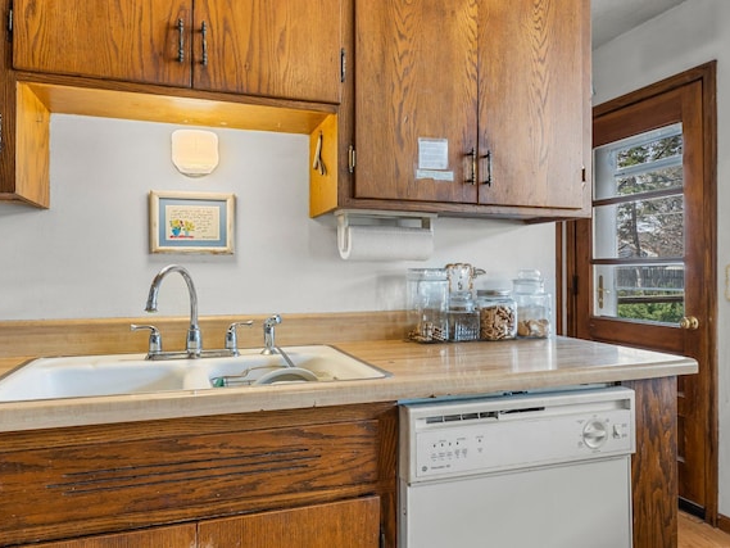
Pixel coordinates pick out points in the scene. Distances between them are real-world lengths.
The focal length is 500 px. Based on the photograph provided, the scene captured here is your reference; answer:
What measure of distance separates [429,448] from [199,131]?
1146mm

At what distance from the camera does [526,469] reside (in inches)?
47.6

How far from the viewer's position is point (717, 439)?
2282 millimetres

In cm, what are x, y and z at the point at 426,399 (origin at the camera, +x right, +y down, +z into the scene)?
(14, 29, 117)

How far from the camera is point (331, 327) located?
1.68m

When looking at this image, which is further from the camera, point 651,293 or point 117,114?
point 651,293

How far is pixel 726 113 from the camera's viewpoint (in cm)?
224

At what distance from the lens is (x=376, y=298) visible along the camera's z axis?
5.80ft

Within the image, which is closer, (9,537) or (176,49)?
(9,537)

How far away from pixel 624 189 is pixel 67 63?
105 inches

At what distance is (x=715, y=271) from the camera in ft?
7.51

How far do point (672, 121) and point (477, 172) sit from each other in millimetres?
1575

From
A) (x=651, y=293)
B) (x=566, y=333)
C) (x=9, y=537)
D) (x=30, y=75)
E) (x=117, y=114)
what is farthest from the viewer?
(x=566, y=333)

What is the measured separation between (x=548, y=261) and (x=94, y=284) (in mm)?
1602

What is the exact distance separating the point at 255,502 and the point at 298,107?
101 centimetres

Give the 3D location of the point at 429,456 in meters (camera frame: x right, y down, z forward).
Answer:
(0.14, 0.41, 1.12)

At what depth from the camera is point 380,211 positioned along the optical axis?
1.52 metres

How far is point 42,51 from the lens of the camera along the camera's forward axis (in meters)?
1.17

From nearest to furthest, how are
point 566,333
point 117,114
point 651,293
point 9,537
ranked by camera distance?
point 9,537, point 117,114, point 651,293, point 566,333

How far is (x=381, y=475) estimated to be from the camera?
1134mm

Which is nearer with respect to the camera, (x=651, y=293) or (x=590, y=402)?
(x=590, y=402)

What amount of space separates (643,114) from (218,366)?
8.28 feet

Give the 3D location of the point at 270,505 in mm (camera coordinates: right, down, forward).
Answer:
(-200, 485, 1045)
